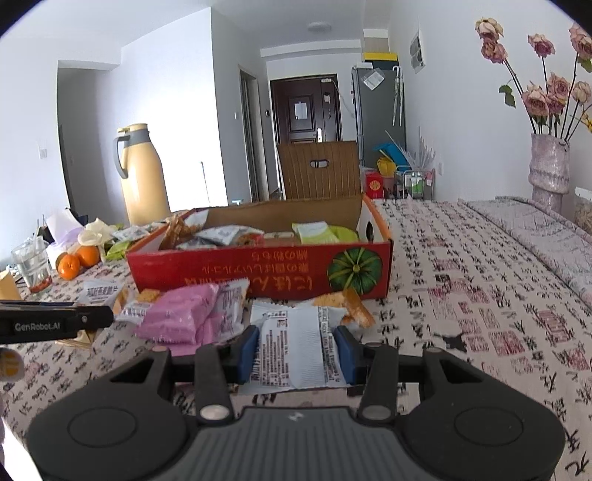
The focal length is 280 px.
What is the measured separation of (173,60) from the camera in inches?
86.81

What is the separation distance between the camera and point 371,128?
8.979ft

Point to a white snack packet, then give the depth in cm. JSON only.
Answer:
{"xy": [292, 346], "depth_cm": 12.7}

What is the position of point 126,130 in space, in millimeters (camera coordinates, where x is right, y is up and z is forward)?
(-496, 397, 615)

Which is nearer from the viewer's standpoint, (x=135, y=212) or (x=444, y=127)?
(x=135, y=212)

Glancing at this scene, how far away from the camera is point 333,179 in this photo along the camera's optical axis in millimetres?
1266

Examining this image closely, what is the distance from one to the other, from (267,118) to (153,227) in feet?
13.84

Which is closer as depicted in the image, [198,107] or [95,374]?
[95,374]

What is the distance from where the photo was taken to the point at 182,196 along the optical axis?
292.6 cm

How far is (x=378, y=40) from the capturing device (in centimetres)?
264.1

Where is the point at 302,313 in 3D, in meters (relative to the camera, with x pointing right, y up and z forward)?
(0.003, -0.024, 0.144)

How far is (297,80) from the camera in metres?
4.02

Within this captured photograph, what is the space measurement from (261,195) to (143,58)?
8.820 ft

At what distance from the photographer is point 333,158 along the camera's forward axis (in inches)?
49.22

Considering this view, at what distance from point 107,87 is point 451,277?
4.16m

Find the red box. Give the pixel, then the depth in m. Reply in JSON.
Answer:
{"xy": [259, 276], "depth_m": 0.299}

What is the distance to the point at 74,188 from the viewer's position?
121.76 inches

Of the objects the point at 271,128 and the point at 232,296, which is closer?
the point at 232,296

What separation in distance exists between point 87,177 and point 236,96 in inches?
96.83
